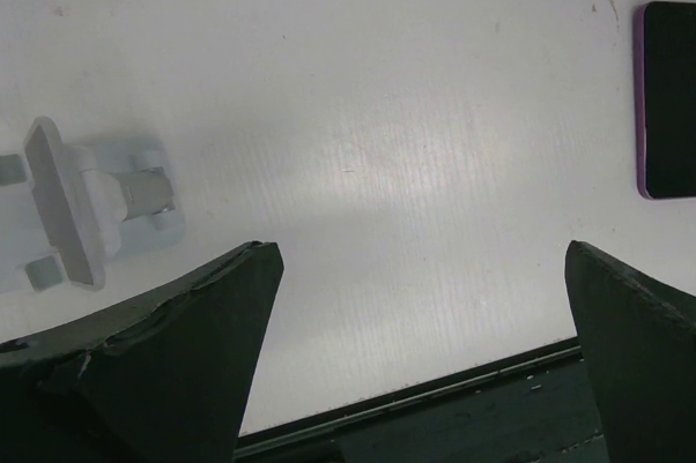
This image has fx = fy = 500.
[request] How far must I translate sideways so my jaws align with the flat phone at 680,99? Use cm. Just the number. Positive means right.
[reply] +19.4
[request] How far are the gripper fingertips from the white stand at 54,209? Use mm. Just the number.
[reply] 147
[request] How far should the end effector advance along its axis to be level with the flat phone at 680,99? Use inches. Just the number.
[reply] 8.4
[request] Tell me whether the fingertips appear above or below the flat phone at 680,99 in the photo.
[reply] below
